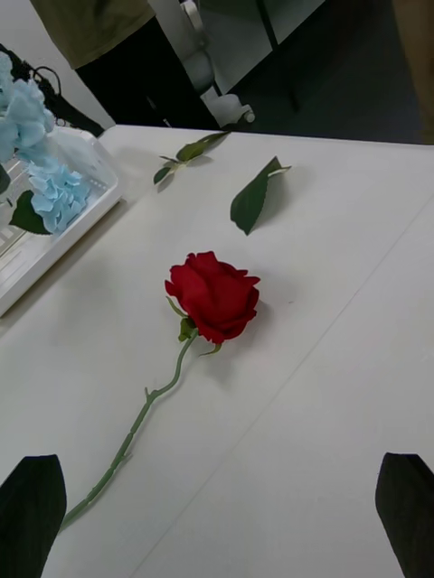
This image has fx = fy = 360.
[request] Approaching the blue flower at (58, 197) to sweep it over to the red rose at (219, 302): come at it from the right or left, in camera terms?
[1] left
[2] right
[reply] [1] left
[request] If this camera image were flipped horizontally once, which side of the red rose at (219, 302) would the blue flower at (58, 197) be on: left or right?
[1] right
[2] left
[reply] [1] right
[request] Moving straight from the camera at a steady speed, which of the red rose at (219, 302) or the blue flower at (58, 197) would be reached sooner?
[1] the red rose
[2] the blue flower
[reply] [1] the red rose
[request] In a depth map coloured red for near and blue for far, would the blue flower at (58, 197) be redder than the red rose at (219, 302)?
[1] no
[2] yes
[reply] [1] no
